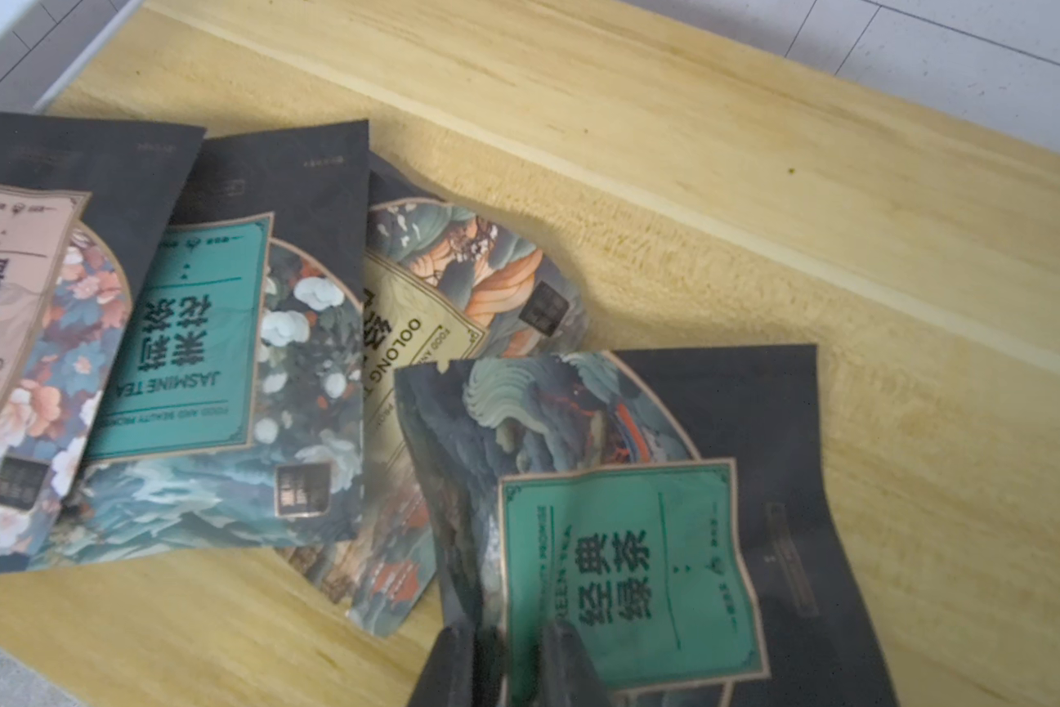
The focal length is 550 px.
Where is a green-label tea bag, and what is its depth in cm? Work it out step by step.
Position in the image: (623, 477)
Endpoints: (472, 619), (836, 535)
Apparent span = sqrt((836 - 472)^2 + (619 - 535)^2) = 374 px
True span ≈ 7.0 cm
Depth = focal length * true span / apparent span = 550 * 7.0 / 374 = 10.3 cm
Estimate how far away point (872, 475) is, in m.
0.112
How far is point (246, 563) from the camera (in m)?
0.108
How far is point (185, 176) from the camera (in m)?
0.124
